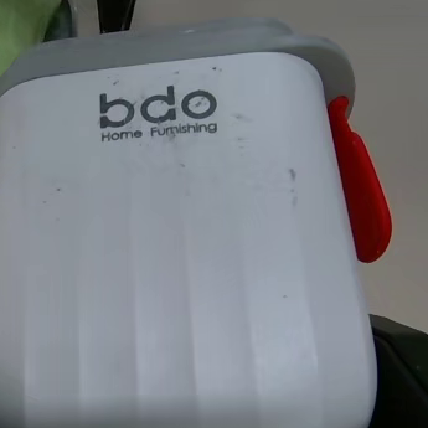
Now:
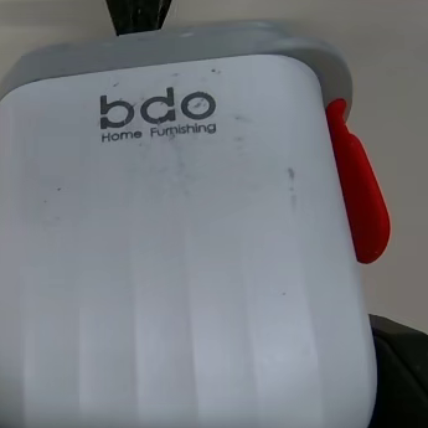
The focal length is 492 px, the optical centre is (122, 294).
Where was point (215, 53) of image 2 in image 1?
moved
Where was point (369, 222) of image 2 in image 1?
on the gripper
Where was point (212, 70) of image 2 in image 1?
moved
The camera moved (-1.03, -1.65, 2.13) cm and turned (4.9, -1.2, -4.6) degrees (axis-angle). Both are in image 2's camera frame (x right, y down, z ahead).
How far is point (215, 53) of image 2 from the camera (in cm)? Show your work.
Same point in image 1: it moved, so can't triangulate
Depth ≈ 8.3 cm
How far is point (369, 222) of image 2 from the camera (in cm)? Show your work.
Same point in image 1: it moves with the camera, so can't triangulate
Depth ≈ 8.9 cm
